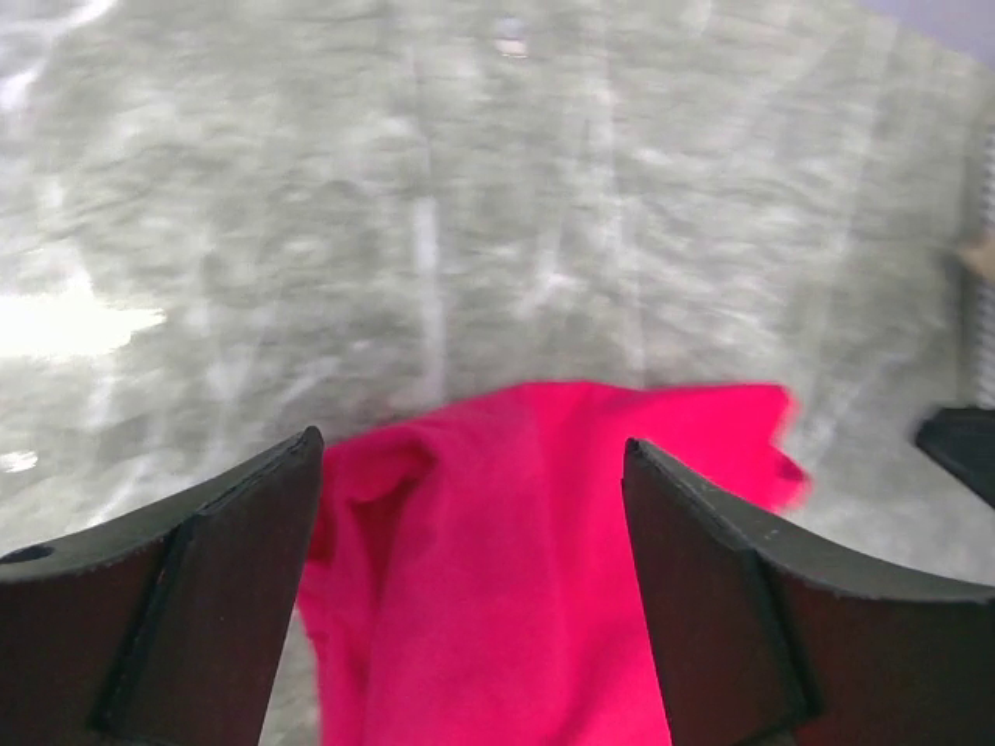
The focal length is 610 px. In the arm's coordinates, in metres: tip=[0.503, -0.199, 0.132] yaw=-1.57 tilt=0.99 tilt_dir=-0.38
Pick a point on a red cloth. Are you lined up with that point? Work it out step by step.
Red cloth: pixel (471, 606)
Going straight down, the gripper lands at: (349, 422)
Offset right in the image ≈ 0.042 m
Offset up in the image ≈ -0.073 m
Image right, in the arm's axes = (cos(yaw), sin(yaw)) = (cos(-1.57), sin(-1.57)) = (0.001, -1.000)
Image up, in the arm's axes = (-sin(yaw), cos(yaw)) = (1.000, 0.001)
Move = offset right · image right + offset up · image up = 0.042 · (0.001, -1.000) + (-0.073) · (1.000, 0.001) = (-0.073, -0.042) m
Target = tip + move = (0.503, -0.199) + (-0.073, -0.042) = (0.430, -0.241) m
Distance to move = √((-0.073)² + (-0.042)²) = 0.084 m
Lined up (within 0.02 m)? 0.084 ≥ 0.02, so no
